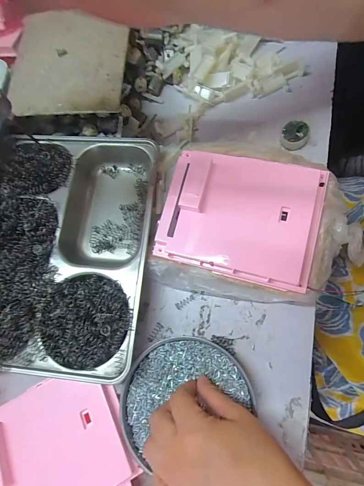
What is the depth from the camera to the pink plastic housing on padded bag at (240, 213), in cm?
29.2
